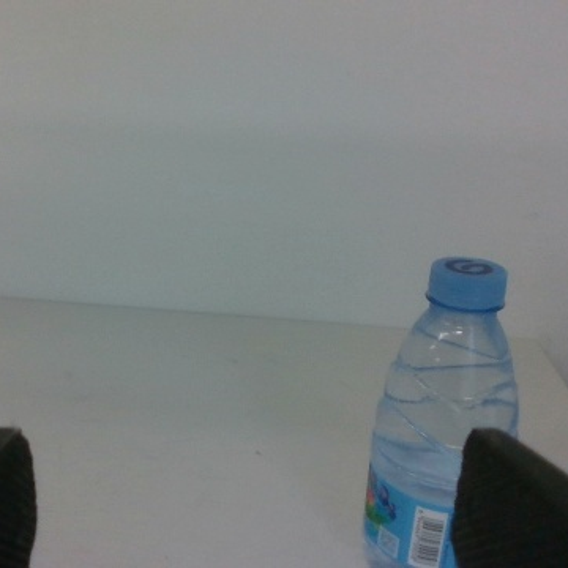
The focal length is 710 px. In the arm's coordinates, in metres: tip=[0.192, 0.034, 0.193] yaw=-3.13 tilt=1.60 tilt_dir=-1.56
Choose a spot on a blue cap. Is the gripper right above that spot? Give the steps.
Blue cap: pixel (467, 286)
Where the gripper would land: below the image
Offset right in the image ≈ 0.101 m
Offset up in the image ≈ 0.183 m
Image right, in the arm's axes = (cos(yaw), sin(yaw)) = (cos(-3.13), sin(-3.13)) = (-1.000, -0.012)
Image up, in the arm's axes = (-sin(yaw), cos(yaw)) = (0.012, -1.000)
Move = offset right × image right + offset up × image up = 0.101 × (-1.000, -0.012) + 0.183 × (0.012, -1.000) = (-0.099, -0.184) m
Target = tip + move = (0.192, 0.034) + (-0.099, -0.184) = (0.093, -0.150) m
Distance to move = √((-0.099)² + (-0.184)²) = 0.209 m
Lined up (within 0.02 m)? 0.209 ≥ 0.02, so no
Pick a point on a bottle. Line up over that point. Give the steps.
Bottle: pixel (450, 395)
Where the gripper would land: below the image
Offset right in the image ≈ 0.099 m
Offset up in the image ≈ 0.177 m
Image right, in the arm's axes = (cos(yaw), sin(yaw)) = (cos(-3.13), sin(-3.13)) = (-1.000, -0.012)
Image up, in the arm's axes = (-sin(yaw), cos(yaw)) = (0.012, -1.000)
Move = offset right × image right + offset up × image up = 0.099 × (-1.000, -0.012) + 0.177 × (0.012, -1.000) = (-0.097, -0.178) m
Target = tip + move = (0.192, 0.034) + (-0.097, -0.178) = (0.095, -0.144) m
Distance to move = √((-0.097)² + (-0.178)²) = 0.203 m
Lined up to begin with (within 0.02 m)? 0.203 ≥ 0.02, so no
